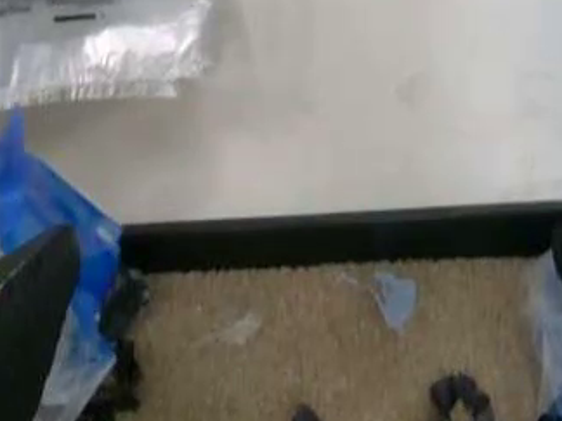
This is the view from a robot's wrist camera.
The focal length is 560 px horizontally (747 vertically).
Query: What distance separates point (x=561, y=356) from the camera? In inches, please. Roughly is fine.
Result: Along the camera's viewing axis, point (x=561, y=356) is 19 inches out.
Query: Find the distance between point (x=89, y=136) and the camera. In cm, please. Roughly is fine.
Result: From the lens, point (x=89, y=136) is about 50 centimeters away.
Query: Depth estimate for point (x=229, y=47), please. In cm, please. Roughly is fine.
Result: The depth of point (x=229, y=47) is 46 centimeters.
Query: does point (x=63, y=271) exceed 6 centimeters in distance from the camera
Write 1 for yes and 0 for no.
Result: 1
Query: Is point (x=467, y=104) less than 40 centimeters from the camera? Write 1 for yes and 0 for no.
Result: 0
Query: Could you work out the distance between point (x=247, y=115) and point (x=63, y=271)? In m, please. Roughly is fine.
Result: The Euclidean distance from point (x=247, y=115) to point (x=63, y=271) measures 0.39 meters.
